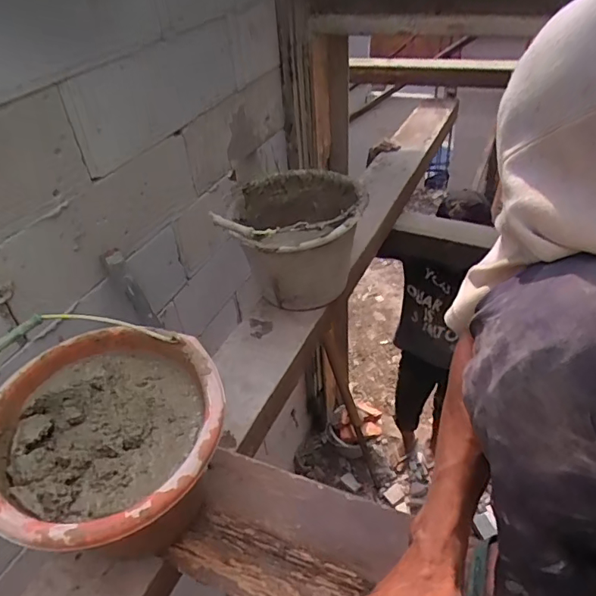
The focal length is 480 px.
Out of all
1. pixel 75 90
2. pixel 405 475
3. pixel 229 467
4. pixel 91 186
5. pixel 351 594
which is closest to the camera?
pixel 351 594

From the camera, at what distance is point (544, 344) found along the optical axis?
0.736ft

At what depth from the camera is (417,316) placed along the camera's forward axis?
6.372 ft

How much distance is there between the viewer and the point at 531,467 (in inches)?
10.17

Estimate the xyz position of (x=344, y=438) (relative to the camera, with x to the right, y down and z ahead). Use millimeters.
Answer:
(232, 709, 2441)

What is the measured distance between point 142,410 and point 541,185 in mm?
500

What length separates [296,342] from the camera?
0.93m

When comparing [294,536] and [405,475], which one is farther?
[405,475]

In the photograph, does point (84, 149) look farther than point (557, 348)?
Yes

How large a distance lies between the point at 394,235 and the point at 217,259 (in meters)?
0.50

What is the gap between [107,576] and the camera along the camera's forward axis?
0.62 metres

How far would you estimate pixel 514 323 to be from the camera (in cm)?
23.9

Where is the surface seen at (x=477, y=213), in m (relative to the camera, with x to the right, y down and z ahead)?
(0.566, -0.268, 1.530)

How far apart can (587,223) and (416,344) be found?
6.070ft

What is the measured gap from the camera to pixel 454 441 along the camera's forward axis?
414 mm

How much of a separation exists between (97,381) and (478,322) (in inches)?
20.22

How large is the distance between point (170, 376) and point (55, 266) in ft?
1.45

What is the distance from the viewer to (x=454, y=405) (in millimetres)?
440

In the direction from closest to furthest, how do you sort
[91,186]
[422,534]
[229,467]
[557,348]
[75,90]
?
[557,348]
[422,534]
[229,467]
[75,90]
[91,186]

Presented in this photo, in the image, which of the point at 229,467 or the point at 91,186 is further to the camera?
the point at 91,186

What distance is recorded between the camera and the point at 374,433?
8.154 ft

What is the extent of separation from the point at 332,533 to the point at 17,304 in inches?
26.17

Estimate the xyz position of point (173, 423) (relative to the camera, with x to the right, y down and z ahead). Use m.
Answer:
(-0.146, 0.147, 0.568)
